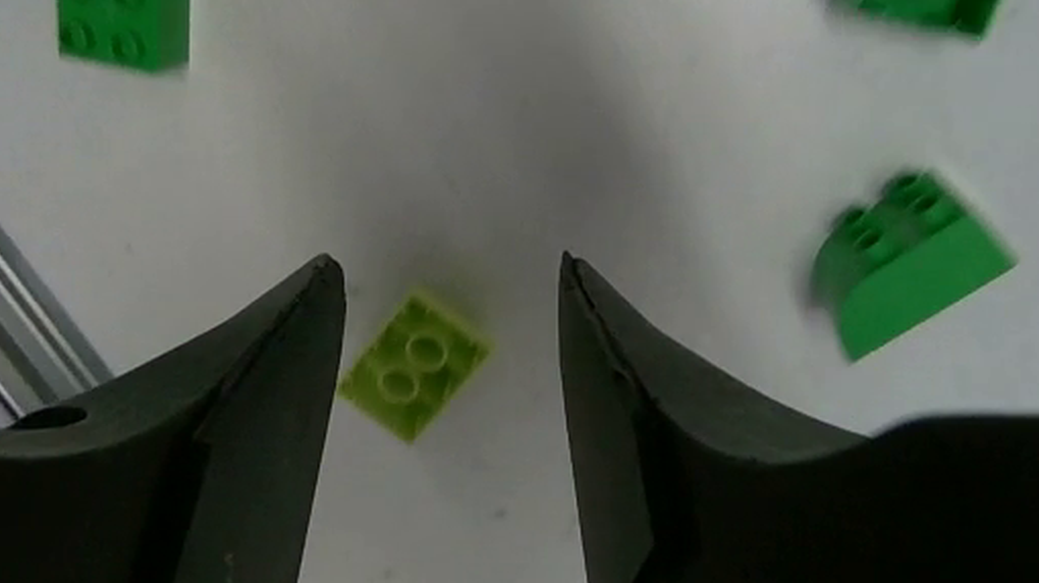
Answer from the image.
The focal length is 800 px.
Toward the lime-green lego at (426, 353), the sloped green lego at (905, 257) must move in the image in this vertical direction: down.
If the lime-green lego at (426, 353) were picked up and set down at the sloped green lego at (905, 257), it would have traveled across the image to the right.
